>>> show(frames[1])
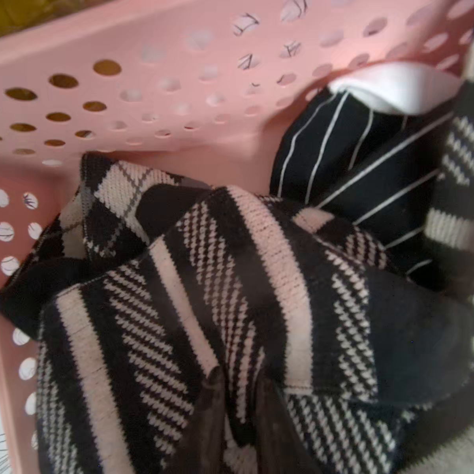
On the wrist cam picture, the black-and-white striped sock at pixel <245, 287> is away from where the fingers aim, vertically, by three centimetres up.
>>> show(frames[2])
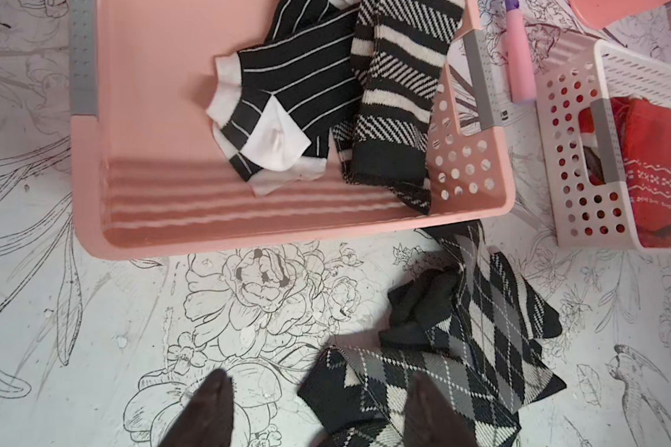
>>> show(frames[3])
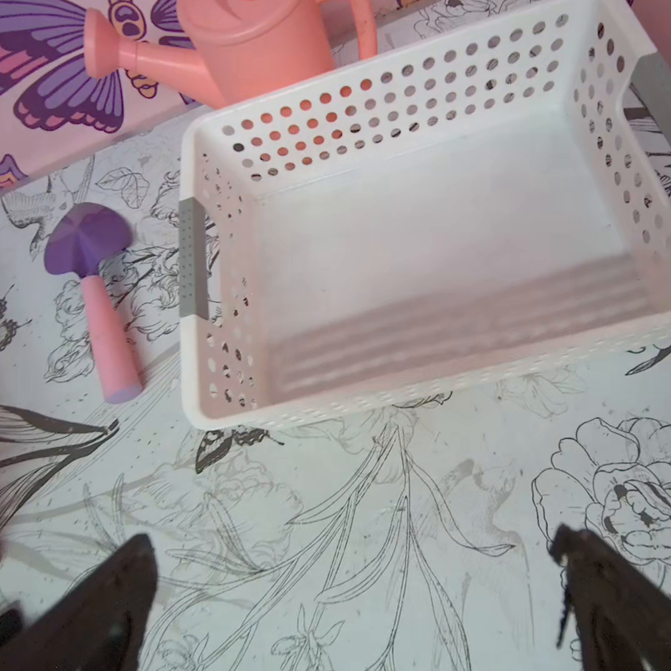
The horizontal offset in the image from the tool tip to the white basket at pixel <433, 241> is five centimetres to the right.
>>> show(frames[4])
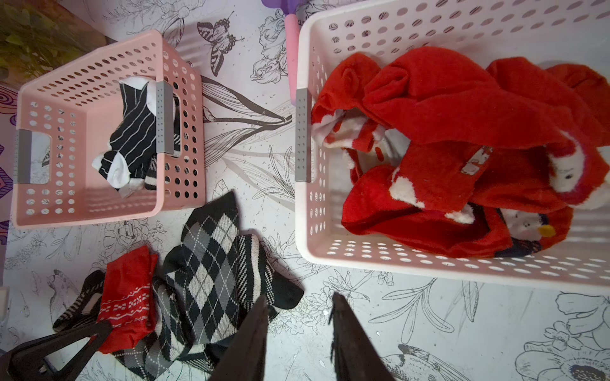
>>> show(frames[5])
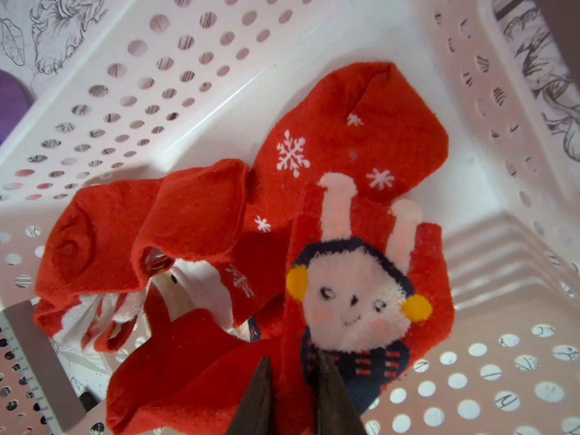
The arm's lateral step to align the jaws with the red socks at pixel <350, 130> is three centimetres to the right.
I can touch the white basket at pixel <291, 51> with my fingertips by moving zero centimetres to the left, eleven centimetres up and twelve centimetres forward.
